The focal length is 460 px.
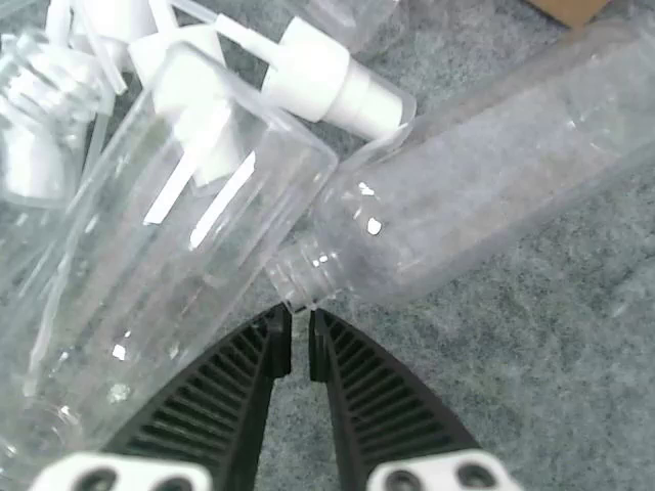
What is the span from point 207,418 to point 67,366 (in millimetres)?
67

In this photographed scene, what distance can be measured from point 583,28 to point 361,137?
3.62 inches

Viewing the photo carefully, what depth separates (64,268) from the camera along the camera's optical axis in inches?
5.39

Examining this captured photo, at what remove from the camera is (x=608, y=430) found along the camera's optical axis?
0.148 m

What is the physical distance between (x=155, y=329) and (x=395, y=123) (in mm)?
95

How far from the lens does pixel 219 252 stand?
141 millimetres

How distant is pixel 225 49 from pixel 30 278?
94 millimetres

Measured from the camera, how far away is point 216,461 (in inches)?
3.25

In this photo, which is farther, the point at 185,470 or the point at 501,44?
the point at 501,44

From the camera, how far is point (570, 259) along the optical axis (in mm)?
156

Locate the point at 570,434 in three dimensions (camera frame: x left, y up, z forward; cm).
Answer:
(-7.4, -5.9, 14.6)

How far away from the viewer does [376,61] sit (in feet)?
0.520

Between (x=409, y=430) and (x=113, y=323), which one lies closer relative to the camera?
(x=409, y=430)

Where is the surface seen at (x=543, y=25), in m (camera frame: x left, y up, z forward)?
(-0.075, 0.080, 0.167)

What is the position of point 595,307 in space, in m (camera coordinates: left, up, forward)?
(-0.086, -0.020, 0.154)

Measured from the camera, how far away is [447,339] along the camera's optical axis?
0.480ft

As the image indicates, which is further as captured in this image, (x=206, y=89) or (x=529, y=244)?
(x=529, y=244)

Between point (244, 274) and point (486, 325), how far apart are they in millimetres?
79

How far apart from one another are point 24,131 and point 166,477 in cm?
11.1

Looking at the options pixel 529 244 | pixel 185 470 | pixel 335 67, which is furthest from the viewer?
pixel 529 244

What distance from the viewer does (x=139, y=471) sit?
0.075 meters

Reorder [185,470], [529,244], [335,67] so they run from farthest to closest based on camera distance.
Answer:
[529,244] → [335,67] → [185,470]

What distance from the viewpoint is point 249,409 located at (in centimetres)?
9.7
